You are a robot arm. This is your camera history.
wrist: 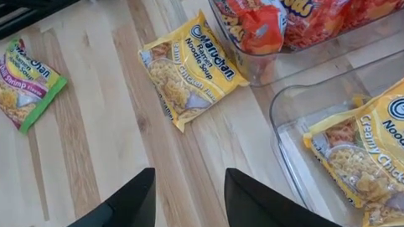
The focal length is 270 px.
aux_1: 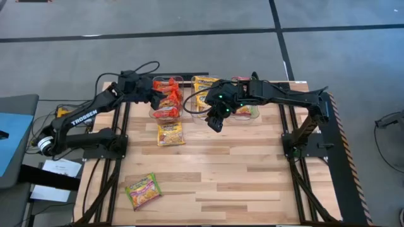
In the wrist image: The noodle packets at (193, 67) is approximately 0.110 meters in width.
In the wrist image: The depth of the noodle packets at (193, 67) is 0.373 meters.
